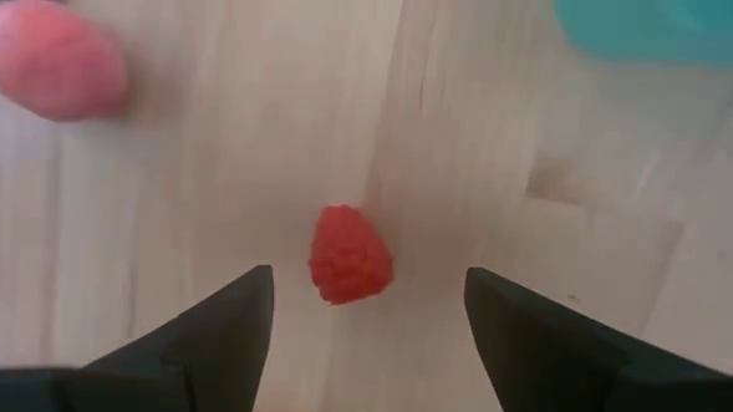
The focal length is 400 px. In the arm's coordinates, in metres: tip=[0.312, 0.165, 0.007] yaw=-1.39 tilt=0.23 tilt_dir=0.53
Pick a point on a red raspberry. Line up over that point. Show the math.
Red raspberry: pixel (351, 263)
Where the gripper would land: (376, 289)
Gap right in the picture ≈ -0.007 m
Gap up in the picture ≈ 0.008 m
Picture right, in the arm's axes = (cos(yaw), sin(yaw)) = (cos(-1.39), sin(-1.39)) = (0.180, -0.984)
Picture up, in the arm's axes = (-sin(yaw), cos(yaw)) = (0.984, 0.180)
Move = gap right × picture right + gap up × picture up = -0.007 × (0.180, -0.984) + 0.008 × (0.984, 0.180) = (0.007, 0.008) m
Target = tip + move = (0.312, 0.165) + (0.007, 0.008) = (0.319, 0.173) m
Distance to move = √(0.007² + 0.008²) = 0.011 m
Lined up to begin with (within 0.02 m)? 0.011 < 0.02, so yes
